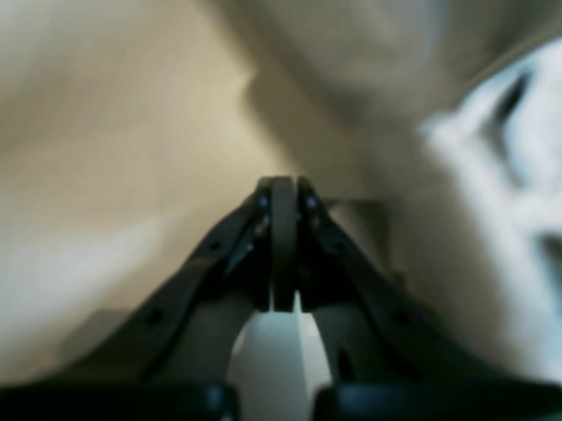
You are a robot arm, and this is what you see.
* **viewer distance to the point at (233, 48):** 11.7 centimetres
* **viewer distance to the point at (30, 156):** 10.4 centimetres
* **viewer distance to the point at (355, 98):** 12.7 centimetres
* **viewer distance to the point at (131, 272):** 10.9 centimetres
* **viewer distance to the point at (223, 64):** 11.7 centimetres
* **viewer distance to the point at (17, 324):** 10.2 centimetres
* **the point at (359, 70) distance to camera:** 12.8 centimetres
